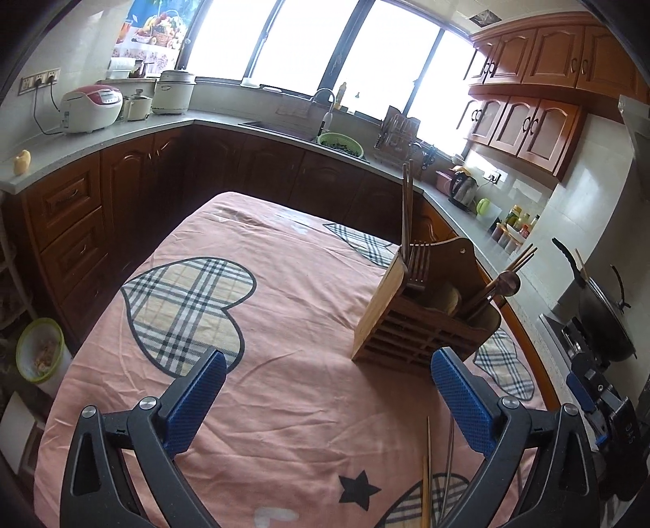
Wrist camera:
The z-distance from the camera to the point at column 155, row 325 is 252mm.
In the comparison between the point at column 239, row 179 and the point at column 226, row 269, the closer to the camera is the point at column 226, row 269.
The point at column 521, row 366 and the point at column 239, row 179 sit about 1527mm from each other.
